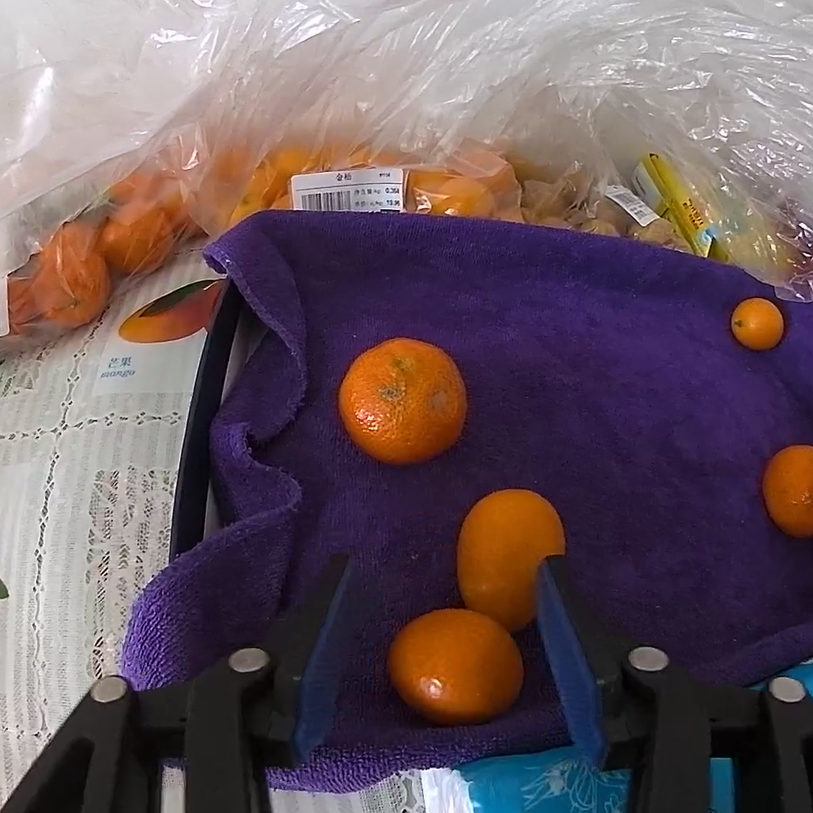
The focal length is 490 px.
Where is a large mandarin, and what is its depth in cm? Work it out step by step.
Pixel: (402, 402)
Edges: (343, 422), (463, 382)
Apparent size = √((463 - 343)² + (422 - 382)²) = 126 px
Actual size ≈ 4.1 cm
Distance = focal length · actual size / apparent size = 490 · 4.1 / 126 = 15.9 cm
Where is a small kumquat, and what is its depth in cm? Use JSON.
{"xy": [758, 323], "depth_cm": 23.6}
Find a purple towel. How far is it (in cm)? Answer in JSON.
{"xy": [575, 370], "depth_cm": 21.0}
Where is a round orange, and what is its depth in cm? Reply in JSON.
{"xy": [456, 666], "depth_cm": 10.6}
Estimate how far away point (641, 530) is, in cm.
17.2
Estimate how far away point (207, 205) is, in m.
0.194
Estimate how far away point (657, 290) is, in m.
0.244
